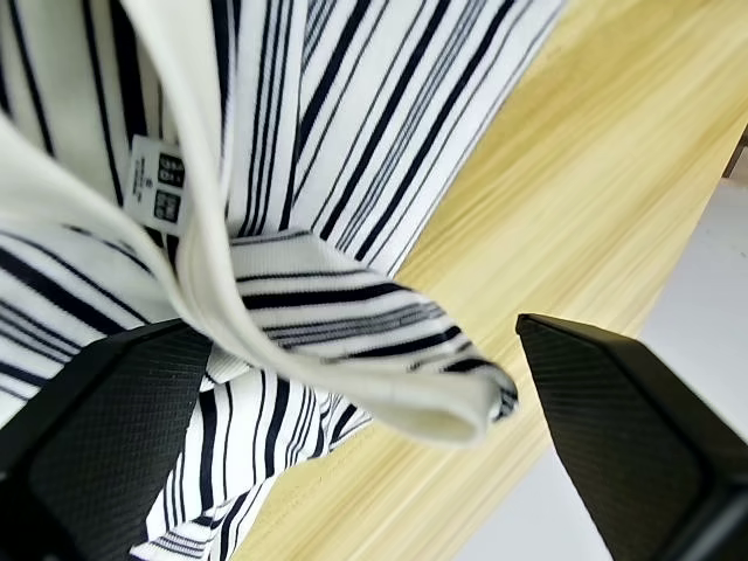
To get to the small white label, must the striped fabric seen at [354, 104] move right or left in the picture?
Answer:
Left
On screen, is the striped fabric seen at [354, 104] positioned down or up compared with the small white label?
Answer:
Up
